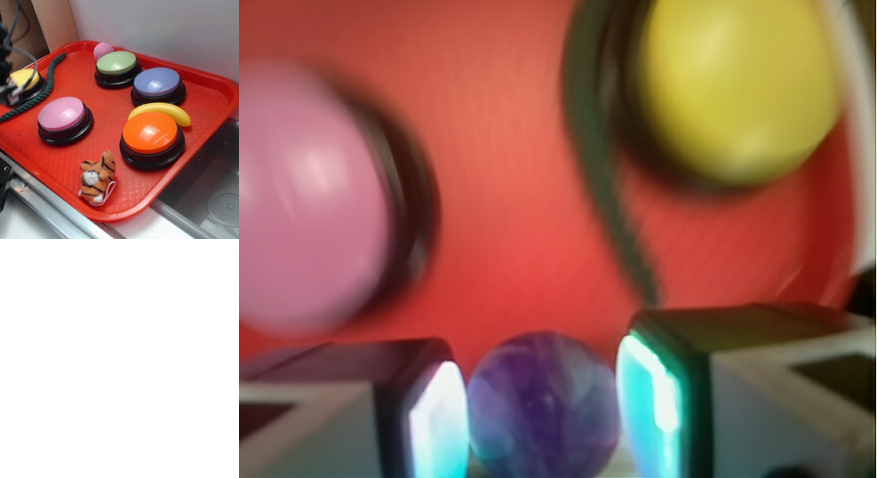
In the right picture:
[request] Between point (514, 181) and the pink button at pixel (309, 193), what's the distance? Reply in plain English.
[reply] Looks like 2.5 inches.
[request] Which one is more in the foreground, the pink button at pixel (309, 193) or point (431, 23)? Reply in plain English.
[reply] Closer: the pink button at pixel (309, 193)
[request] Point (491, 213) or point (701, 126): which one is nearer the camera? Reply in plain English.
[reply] Point (701, 126) is in front.
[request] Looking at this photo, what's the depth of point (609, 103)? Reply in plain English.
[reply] It's about 4.4 inches away.
